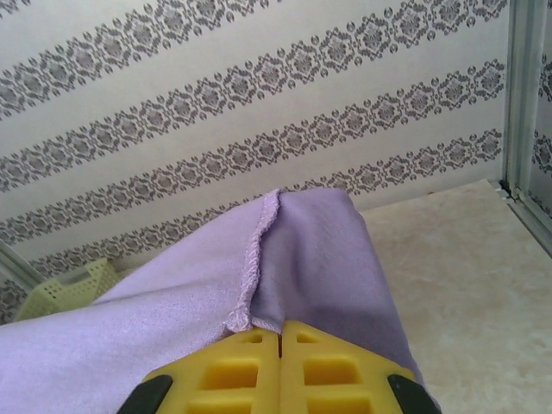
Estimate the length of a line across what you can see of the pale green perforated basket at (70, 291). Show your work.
True size ≈ 23.1 cm
Edges: (18, 312), (115, 273)
Size in pixels = √((115 − 18)² + (312 − 273)²) = 105 px
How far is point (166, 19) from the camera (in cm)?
54.7
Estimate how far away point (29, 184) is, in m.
0.752
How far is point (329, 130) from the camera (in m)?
0.653
